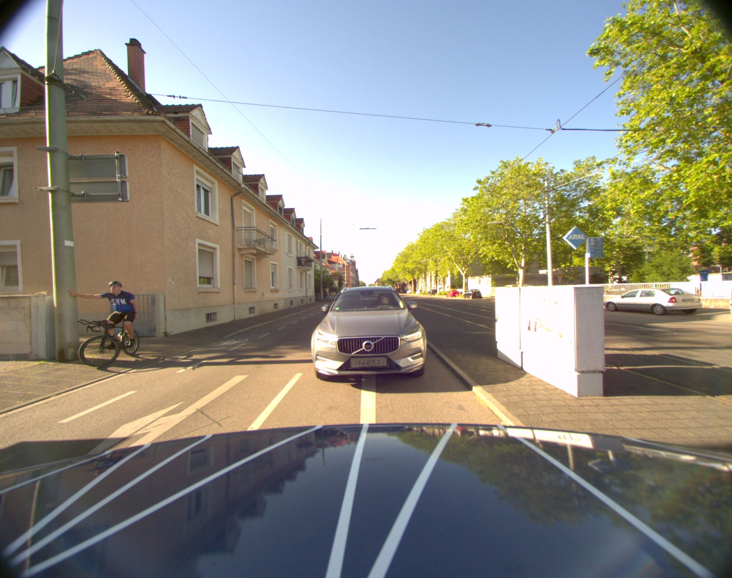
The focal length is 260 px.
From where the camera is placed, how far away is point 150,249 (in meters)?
9.23

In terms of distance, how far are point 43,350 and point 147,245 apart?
4515 millimetres

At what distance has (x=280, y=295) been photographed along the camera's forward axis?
846 inches

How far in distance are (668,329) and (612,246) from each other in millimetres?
44442

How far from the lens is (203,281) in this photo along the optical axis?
1205cm

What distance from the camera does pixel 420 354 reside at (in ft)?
12.8

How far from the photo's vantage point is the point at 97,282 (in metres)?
9.24

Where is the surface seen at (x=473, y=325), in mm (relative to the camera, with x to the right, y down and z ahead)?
(4396, 1504, 10699)

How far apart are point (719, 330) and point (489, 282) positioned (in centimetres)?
3701

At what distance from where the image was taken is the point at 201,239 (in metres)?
11.5

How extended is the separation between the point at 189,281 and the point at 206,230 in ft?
8.74

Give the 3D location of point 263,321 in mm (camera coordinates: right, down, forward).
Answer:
(-5707, 1822, 14514)

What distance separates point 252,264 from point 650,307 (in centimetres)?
2297

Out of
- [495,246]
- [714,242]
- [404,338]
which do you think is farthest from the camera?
[714,242]

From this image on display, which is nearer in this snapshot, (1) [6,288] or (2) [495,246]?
(1) [6,288]

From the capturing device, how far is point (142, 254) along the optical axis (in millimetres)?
9232

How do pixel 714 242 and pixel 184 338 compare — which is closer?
pixel 184 338

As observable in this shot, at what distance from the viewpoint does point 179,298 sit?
10.0 meters

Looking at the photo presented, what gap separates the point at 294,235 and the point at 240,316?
1322 centimetres

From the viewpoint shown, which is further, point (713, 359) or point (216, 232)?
point (216, 232)

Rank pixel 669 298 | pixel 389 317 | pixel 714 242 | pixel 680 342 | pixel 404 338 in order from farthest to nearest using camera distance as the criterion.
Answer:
pixel 714 242, pixel 669 298, pixel 680 342, pixel 389 317, pixel 404 338

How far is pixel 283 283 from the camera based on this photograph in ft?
73.2

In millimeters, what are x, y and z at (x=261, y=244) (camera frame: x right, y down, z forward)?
(-6190, -2619, 15493)
